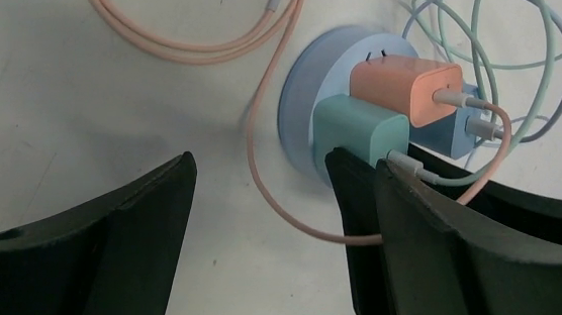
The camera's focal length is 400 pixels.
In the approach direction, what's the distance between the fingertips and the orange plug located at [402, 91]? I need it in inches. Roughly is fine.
Estimated 2in.

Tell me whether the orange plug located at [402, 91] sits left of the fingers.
No

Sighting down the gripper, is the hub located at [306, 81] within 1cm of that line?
No

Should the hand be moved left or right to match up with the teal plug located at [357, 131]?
Right.

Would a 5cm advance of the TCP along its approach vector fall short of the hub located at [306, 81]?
Yes

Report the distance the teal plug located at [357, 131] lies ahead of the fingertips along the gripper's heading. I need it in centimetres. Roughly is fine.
The teal plug located at [357, 131]: 3cm.

